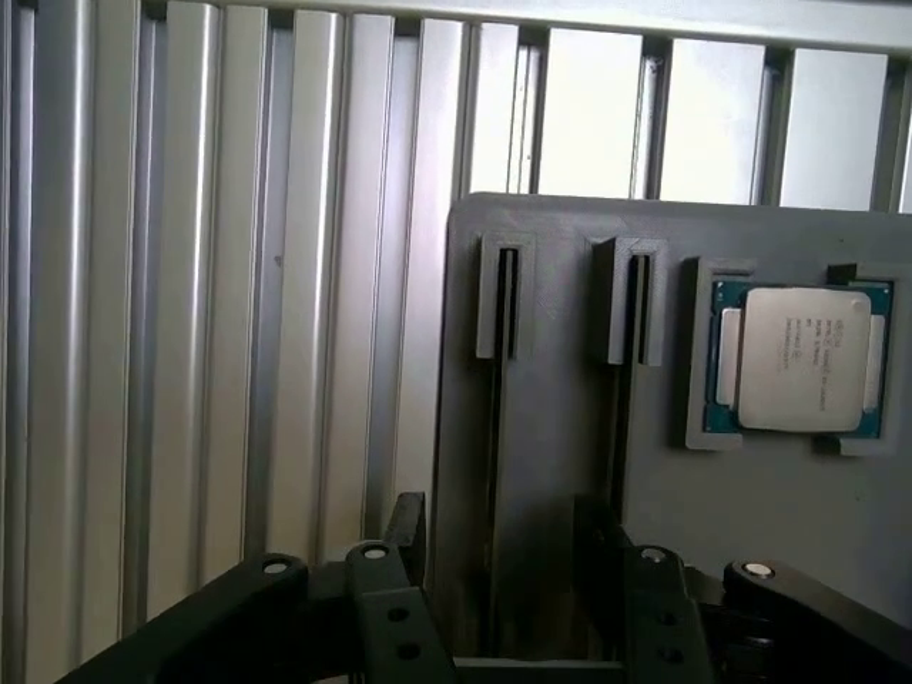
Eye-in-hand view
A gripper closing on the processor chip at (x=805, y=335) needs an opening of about 3.8 cm.
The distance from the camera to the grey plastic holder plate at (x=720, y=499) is 17.9 cm.
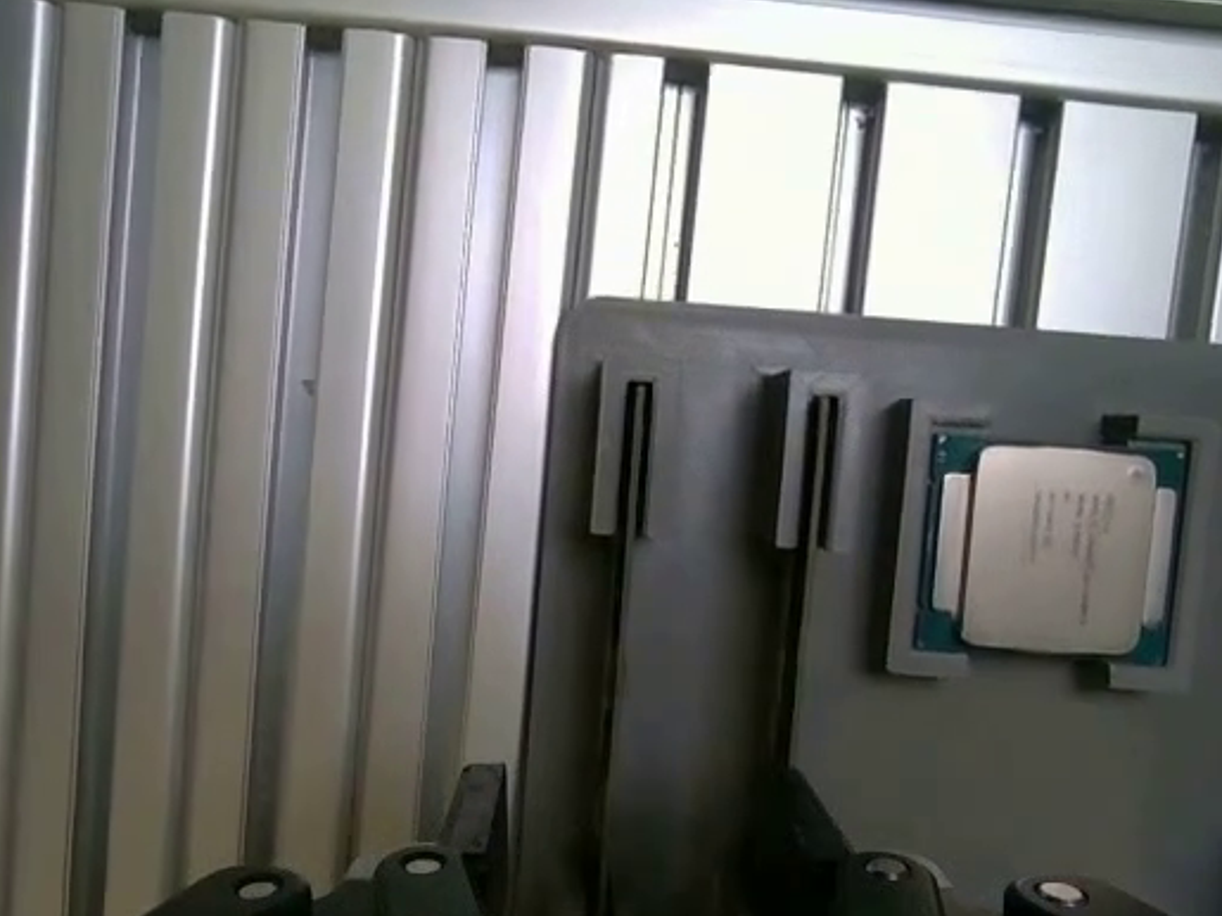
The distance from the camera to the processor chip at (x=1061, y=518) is 19.0 cm.
